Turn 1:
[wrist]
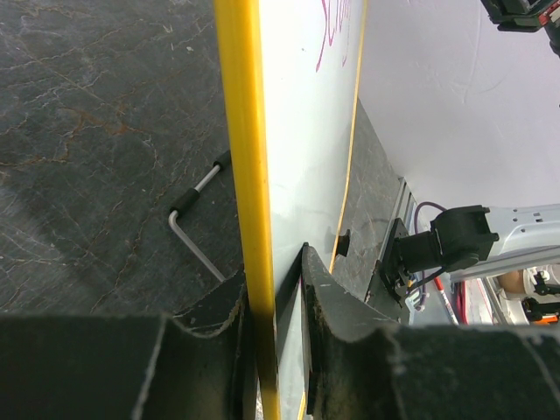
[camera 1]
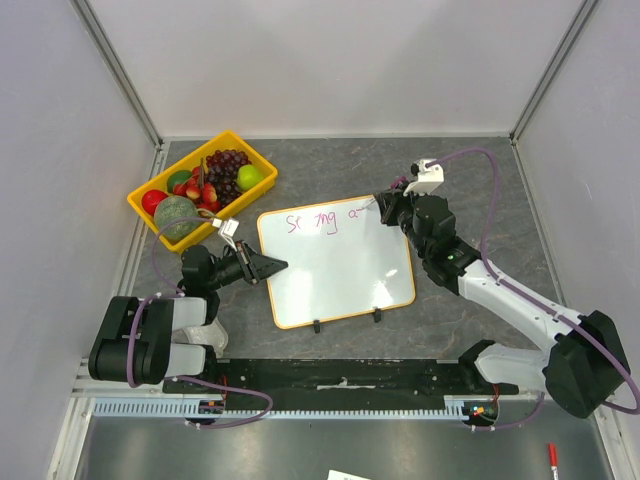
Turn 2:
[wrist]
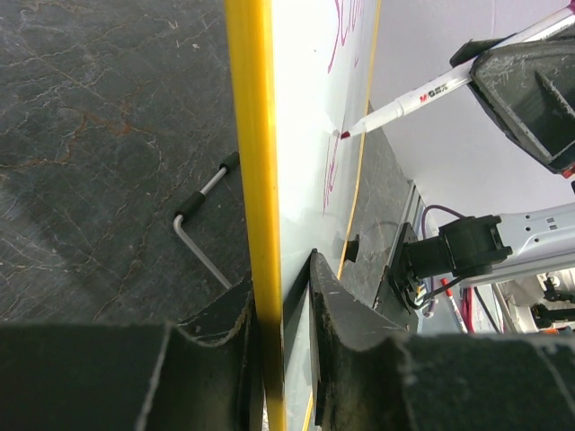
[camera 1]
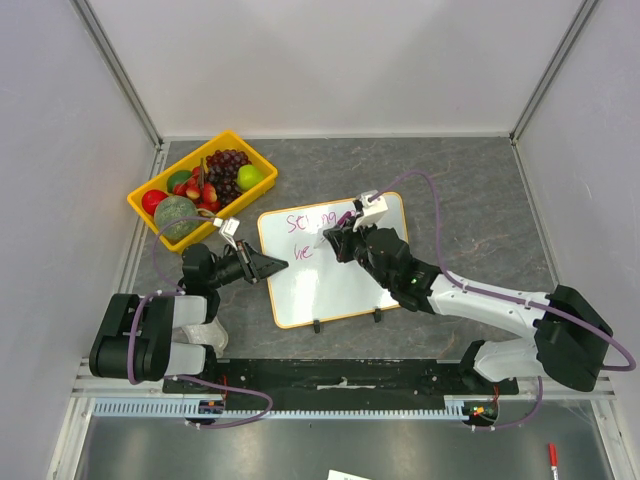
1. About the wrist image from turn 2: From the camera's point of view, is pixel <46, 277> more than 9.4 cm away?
Yes.
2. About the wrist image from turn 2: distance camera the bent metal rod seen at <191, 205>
Judging by eye, the bent metal rod seen at <191, 205> is 25.5 cm from the camera.
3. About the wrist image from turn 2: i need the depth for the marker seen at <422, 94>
Measured from the camera, the marker seen at <422, 94> is 17.8 cm away.
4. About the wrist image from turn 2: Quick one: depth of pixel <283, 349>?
The z-distance from the camera to pixel <283, 349> is 9.7 cm.
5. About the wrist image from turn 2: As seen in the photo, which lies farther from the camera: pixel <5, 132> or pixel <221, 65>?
Of the two, pixel <5, 132> and pixel <221, 65>, the farther is pixel <221, 65>.
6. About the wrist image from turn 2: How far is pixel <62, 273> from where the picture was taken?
The distance between the lens and pixel <62, 273> is 17.5 cm.
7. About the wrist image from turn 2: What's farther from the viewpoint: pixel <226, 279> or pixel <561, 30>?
Of pixel <226, 279> and pixel <561, 30>, the more remote from the camera is pixel <226, 279>.
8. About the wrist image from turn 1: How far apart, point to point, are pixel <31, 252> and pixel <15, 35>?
Taking depth into account, pixel <31, 252> and pixel <15, 35> are 13.1 cm apart.
